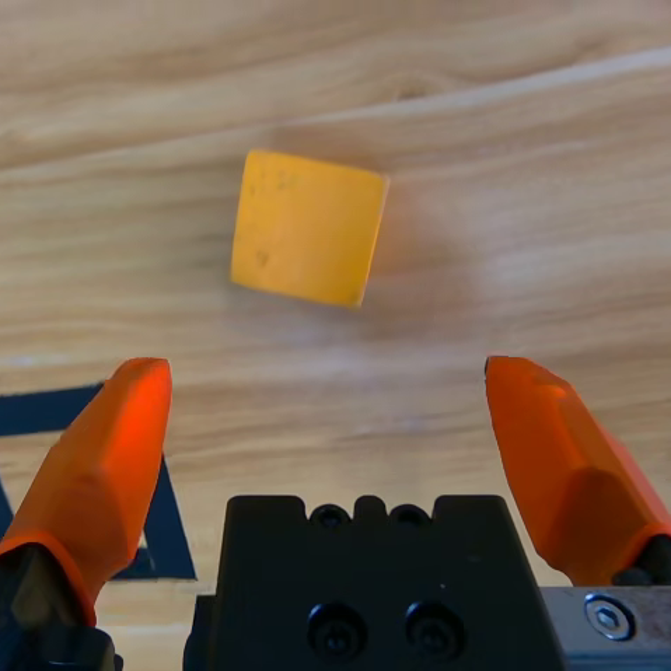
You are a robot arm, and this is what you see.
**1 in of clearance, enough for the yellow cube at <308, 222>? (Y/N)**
N.

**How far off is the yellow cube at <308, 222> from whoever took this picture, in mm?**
154

